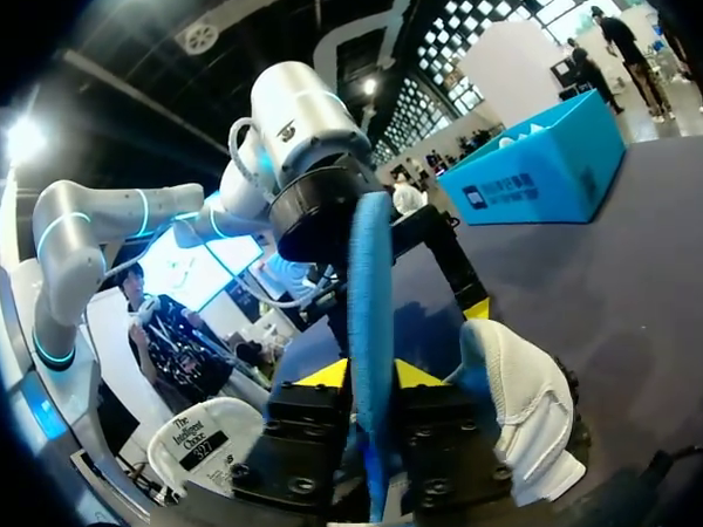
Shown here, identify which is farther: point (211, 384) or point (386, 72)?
point (386, 72)

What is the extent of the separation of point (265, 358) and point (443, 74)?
26.577ft

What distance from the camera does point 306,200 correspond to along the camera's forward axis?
0.13m

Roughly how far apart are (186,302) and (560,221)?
199.5 centimetres

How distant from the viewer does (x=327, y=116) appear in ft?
0.63

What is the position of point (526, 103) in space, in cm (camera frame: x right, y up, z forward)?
(356.5, 344.6, 337.3)

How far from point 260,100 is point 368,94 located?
790.2cm

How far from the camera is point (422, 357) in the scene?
28.6 centimetres

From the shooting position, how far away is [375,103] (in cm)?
687.9

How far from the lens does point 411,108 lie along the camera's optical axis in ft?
21.25

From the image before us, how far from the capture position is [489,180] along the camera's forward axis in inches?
14.94

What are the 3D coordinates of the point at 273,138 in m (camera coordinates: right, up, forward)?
(-0.075, 0.117, 0.203)

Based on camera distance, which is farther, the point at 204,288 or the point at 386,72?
the point at 386,72

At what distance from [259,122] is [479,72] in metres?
6.36

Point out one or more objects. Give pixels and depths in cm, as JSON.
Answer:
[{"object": "insole", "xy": [372, 299], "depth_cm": 8.0}, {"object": "shoe", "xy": [521, 408], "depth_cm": 6.2}]

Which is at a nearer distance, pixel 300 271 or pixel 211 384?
pixel 211 384

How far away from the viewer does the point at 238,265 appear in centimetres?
169.7

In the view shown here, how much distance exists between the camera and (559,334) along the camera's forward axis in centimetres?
15.5
